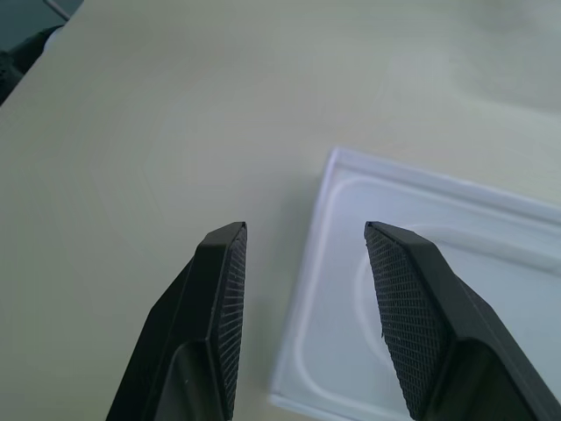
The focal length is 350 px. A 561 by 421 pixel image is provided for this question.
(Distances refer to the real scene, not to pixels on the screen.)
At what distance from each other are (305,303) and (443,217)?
0.235 feet

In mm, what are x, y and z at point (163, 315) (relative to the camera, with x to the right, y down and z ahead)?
(-21, 20, 64)

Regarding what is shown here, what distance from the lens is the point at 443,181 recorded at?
0.153 m

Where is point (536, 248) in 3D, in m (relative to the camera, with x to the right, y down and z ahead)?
(0.111, 0.016, 0.145)

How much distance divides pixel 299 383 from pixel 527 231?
0.117m

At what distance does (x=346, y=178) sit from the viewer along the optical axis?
0.494ft

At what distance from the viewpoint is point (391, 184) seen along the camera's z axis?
151 mm

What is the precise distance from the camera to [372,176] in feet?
0.498

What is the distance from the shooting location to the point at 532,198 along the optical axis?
154mm

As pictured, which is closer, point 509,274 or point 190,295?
point 190,295

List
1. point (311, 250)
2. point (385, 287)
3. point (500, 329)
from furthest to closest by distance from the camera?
point (311, 250), point (385, 287), point (500, 329)

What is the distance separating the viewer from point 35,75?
0.173 metres

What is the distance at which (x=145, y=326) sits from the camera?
0.207 ft

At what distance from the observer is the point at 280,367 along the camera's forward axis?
114mm

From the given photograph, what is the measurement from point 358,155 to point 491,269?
72mm

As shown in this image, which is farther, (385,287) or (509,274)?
(509,274)

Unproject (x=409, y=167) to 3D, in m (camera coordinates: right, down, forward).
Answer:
(0.060, -0.019, 0.155)

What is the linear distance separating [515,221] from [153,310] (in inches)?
6.04

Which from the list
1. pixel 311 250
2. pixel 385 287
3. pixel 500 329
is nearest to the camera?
pixel 500 329

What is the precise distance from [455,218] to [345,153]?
0.180 ft

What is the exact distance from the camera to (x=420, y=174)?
0.504ft

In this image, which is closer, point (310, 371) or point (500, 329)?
point (500, 329)

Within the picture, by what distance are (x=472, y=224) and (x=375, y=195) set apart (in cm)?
4.3
